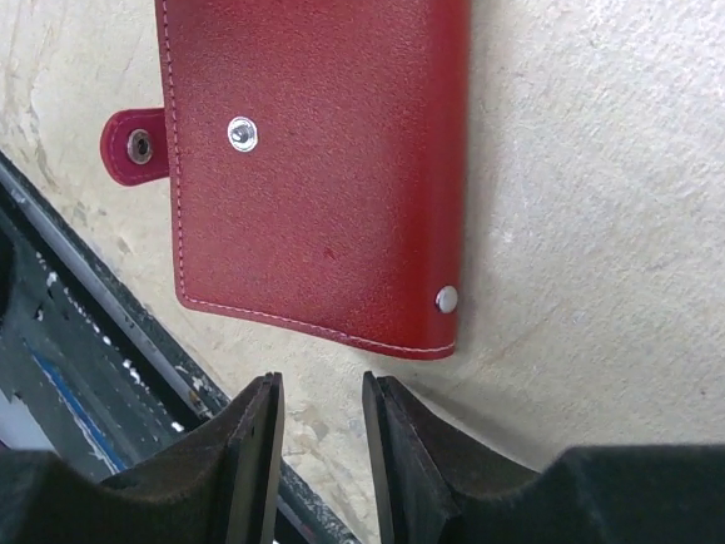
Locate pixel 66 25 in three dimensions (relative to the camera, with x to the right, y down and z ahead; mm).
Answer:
(-123, -102, 217)

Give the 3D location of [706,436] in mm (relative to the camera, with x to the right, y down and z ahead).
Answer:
(72, 34, 116)

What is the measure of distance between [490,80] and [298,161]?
49 millimetres

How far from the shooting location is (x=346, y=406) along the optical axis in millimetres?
176

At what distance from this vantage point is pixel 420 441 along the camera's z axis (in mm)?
91

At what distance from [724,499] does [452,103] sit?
0.334 feet

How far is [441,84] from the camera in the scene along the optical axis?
0.388 feet

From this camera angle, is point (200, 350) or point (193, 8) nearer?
point (193, 8)

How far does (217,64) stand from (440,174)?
0.211ft

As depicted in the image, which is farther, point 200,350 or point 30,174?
point 30,174

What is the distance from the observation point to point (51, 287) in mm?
275

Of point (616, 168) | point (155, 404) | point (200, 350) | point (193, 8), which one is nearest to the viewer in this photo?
point (616, 168)

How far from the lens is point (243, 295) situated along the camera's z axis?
153mm

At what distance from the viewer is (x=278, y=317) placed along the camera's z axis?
0.491ft

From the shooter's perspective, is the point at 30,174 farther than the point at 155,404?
Yes

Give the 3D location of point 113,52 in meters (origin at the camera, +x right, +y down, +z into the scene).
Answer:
(-0.096, -0.085, 0.203)

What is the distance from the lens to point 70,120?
23.3 centimetres

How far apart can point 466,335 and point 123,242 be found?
0.160 metres

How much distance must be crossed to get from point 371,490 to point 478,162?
0.111 metres

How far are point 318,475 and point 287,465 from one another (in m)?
0.015

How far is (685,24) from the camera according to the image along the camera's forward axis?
4.01 inches

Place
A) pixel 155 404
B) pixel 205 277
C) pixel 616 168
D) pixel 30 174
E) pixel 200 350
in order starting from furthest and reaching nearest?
pixel 30 174
pixel 155 404
pixel 200 350
pixel 205 277
pixel 616 168

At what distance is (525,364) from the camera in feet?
0.447
